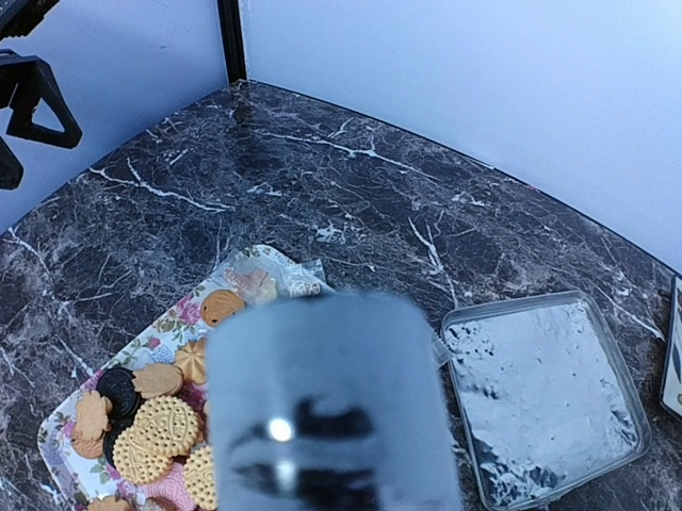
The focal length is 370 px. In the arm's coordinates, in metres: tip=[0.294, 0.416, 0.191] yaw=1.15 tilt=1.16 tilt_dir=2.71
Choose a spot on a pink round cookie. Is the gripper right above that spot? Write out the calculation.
Pink round cookie: at (168, 489)
Where the gripper would land: (326, 489)
Gap right in the image ≈ -0.112 m
Gap up in the image ≈ -0.013 m
Image right, in the arm's axes = (cos(yaw), sin(yaw)) = (cos(1.15), sin(1.15)) = (0.408, 0.913)
Image up, in the arm's axes = (-sin(yaw), cos(yaw)) = (-0.913, 0.408)
Move = gap right × image right + gap up × image up = -0.112 × (0.408, 0.913) + (-0.013) × (-0.913, 0.408) = (-0.034, -0.108) m
Goal = tip + move = (0.294, 0.416) + (-0.034, -0.108) = (0.260, 0.308) m
Length of the move = √((-0.034)² + (-0.108)²) = 0.113 m
Lined up (within 0.02 m)? 0.113 ≥ 0.02, so no
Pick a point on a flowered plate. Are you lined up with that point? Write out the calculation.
Flowered plate: at (83, 479)
Where the gripper would land: (326, 489)
Gap right in the image ≈ -0.198 m
Gap up in the image ≈ -0.022 m (measured parallel to the ground, though from here the point appears above the landing spot)
Image right, in the arm's axes = (cos(yaw), sin(yaw)) = (cos(1.15), sin(1.15)) = (0.408, 0.913)
Image up, in the arm's axes = (-sin(yaw), cos(yaw)) = (-0.913, 0.408)
Move = gap right × image right + gap up × image up = -0.198 × (0.408, 0.913) + (-0.022) × (-0.913, 0.408) = (-0.061, -0.190) m
Goal = tip + move = (0.294, 0.416) + (-0.061, -0.190) = (0.233, 0.226) m
Length of the move = √((-0.061)² + (-0.190)²) = 0.200 m
Lined up (within 0.02 m)? 0.200 ≥ 0.02, so no
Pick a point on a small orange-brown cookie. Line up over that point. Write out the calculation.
Small orange-brown cookie: at (157, 380)
Where the gripper would land: (326, 489)
Gap right in the image ≈ -0.134 m
Gap up in the image ≈ 0.070 m
Image right, in the arm's axes = (cos(yaw), sin(yaw)) = (cos(1.15), sin(1.15)) = (0.408, 0.913)
Image up, in the arm's axes = (-sin(yaw), cos(yaw)) = (-0.913, 0.408)
Move = gap right × image right + gap up × image up = -0.134 × (0.408, 0.913) + 0.070 × (-0.913, 0.408) = (-0.119, -0.094) m
Goal = tip + move = (0.294, 0.416) + (-0.119, -0.094) = (0.175, 0.322) m
Length of the move = √((-0.119)² + (-0.094)²) = 0.152 m
Lined up before the move (within 0.02 m)? 0.152 ≥ 0.02, so no
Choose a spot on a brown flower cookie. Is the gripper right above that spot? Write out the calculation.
Brown flower cookie: at (190, 357)
Where the gripper would land: (326, 489)
Gap right in the image ≈ -0.113 m
Gap up in the image ≈ 0.097 m
Image right, in the arm's axes = (cos(yaw), sin(yaw)) = (cos(1.15), sin(1.15)) = (0.408, 0.913)
Image up, in the arm's axes = (-sin(yaw), cos(yaw)) = (-0.913, 0.408)
Move = gap right × image right + gap up × image up = -0.113 × (0.408, 0.913) + 0.097 × (-0.913, 0.408) = (-0.135, -0.064) m
Goal = tip + move = (0.294, 0.416) + (-0.135, -0.064) = (0.159, 0.352) m
Length of the move = √((-0.135)² + (-0.064)²) = 0.149 m
Lined up (within 0.02 m)? 0.149 ≥ 0.02, so no
